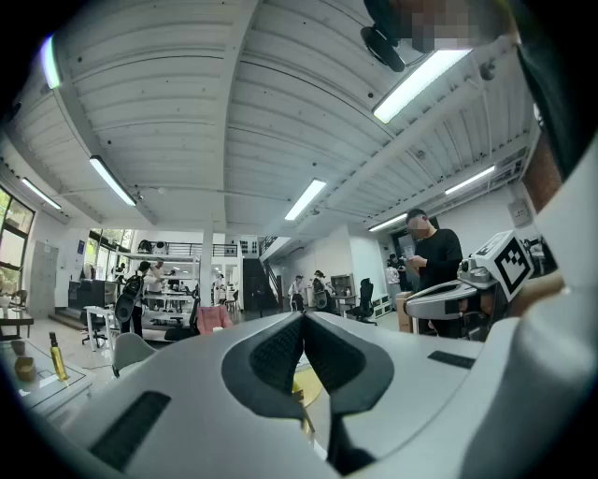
What's the distance to the spot at pixel x=348, y=201 from the camera position? 3.08 m
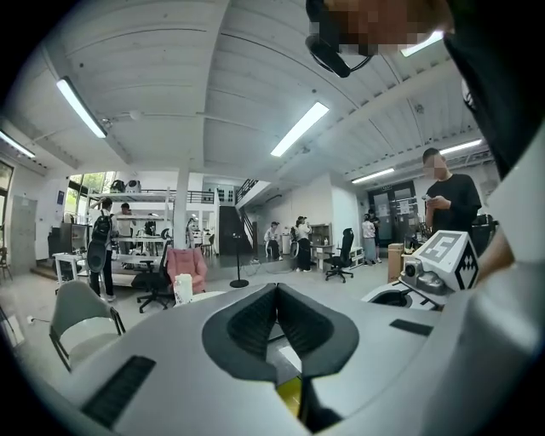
What's the distance to the spot at pixel x=236, y=140 from the camera position? 2.18 m
